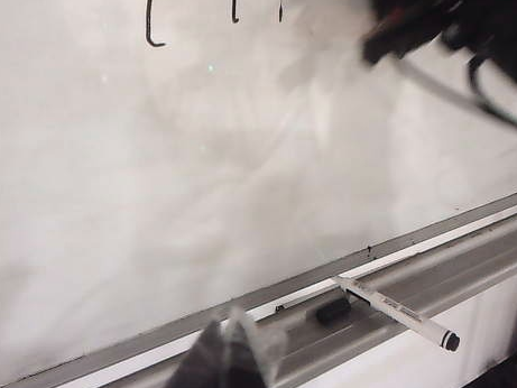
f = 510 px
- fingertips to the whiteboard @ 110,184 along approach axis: 22 cm
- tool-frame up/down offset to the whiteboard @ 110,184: down by 12 cm
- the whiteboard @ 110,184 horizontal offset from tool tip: left by 10 cm
